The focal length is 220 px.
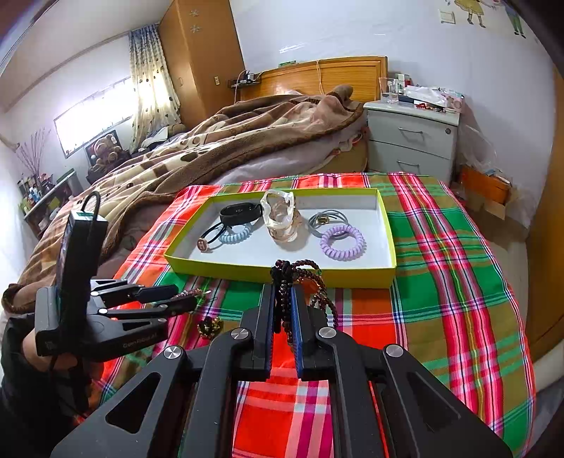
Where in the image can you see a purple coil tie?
(342, 242)

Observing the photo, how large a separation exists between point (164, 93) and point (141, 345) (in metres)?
2.737

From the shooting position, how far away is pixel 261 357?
0.069m

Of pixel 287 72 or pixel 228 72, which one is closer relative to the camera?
pixel 287 72

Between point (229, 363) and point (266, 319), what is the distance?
2.8 cm

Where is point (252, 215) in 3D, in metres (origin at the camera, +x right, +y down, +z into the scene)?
(-0.040, -0.030, 0.312)

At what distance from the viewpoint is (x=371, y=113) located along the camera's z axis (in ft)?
2.370

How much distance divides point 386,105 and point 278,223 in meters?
0.779

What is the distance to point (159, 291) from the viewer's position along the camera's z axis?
21.7 cm

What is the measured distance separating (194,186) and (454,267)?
1.651 feet

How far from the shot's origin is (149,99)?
1770 mm

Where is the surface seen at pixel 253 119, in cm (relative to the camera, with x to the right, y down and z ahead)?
(-14.3, -63.2, 104.1)

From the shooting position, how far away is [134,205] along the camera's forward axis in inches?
18.48

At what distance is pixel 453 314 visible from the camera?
0.155 metres

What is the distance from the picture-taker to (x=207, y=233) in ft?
1.085

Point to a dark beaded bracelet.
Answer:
(286, 282)

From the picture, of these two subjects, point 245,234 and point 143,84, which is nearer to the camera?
point 245,234

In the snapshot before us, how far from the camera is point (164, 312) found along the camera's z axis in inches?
6.68

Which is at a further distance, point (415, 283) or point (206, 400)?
point (415, 283)
